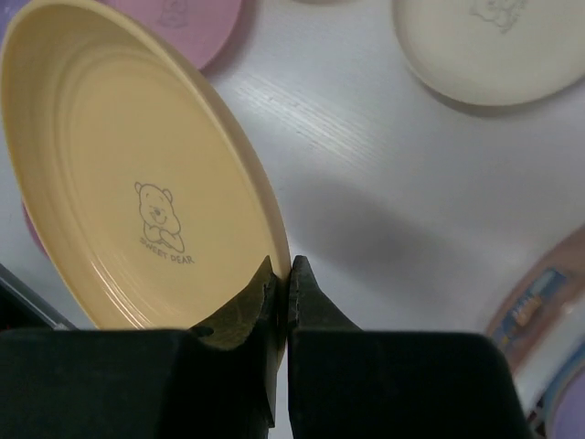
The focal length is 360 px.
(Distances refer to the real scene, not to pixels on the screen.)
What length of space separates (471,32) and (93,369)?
402 millimetres

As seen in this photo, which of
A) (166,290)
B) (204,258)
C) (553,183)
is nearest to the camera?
(204,258)

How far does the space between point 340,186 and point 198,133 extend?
253mm

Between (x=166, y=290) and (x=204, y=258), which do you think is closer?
(x=204, y=258)

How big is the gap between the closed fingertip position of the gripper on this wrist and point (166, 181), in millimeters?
70

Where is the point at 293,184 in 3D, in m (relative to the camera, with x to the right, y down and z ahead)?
(-0.007, -0.037, 0.396)

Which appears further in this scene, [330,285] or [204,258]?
[330,285]

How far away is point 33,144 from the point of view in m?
0.20

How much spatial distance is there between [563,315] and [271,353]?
221 mm

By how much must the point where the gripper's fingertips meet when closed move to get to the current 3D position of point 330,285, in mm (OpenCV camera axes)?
(39, 56, 243)

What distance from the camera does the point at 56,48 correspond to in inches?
6.19

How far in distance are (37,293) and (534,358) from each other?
0.59m

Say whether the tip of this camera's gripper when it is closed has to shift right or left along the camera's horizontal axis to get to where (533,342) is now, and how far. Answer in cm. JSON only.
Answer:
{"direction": "right", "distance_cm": 15.8}

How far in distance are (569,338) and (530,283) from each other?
12.4 cm

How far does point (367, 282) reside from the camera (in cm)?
38.2

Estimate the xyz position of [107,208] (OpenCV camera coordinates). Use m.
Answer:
(-0.109, -0.005, 0.202)

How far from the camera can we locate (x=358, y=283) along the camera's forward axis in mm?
384

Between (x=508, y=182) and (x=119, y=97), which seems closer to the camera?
(x=119, y=97)

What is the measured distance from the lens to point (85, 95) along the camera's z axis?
173 mm

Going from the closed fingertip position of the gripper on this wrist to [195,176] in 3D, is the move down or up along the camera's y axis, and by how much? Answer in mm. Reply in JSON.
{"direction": "up", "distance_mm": 36}

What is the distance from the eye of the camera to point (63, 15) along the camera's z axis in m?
0.14

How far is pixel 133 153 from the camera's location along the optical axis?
0.17 meters

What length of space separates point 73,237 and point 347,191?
25.3 centimetres

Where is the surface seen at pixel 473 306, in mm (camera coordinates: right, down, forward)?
(172, 89, 355)

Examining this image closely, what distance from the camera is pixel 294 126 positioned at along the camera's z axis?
39.2cm

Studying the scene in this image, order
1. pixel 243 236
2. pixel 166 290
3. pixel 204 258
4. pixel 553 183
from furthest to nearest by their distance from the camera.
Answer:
pixel 553 183, pixel 166 290, pixel 204 258, pixel 243 236

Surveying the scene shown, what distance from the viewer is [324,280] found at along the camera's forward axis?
0.39 metres
